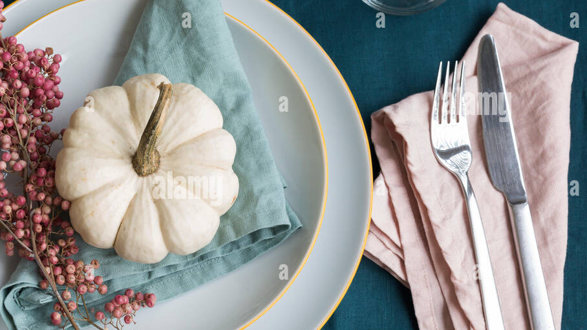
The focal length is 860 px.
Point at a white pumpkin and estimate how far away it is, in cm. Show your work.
Position in the image: (147, 169)
Edge pixels: (145, 75), (149, 263)
Apparent size = sqrt((149 - 145)^2 + (263 - 75)^2) = 188 px
Actual size ≈ 10.2 cm
Distance from the camera = focal length * actual size / apparent size = 860 * 10.2 / 188 = 46.7 cm
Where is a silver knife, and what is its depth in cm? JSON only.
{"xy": [517, 206], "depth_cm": 52.9}
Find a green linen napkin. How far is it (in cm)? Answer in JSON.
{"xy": [240, 117], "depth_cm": 49.5}
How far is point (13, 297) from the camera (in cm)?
48.2
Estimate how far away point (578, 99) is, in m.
0.554
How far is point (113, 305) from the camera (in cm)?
48.0
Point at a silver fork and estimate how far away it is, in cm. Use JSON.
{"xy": [459, 164], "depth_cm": 53.2}
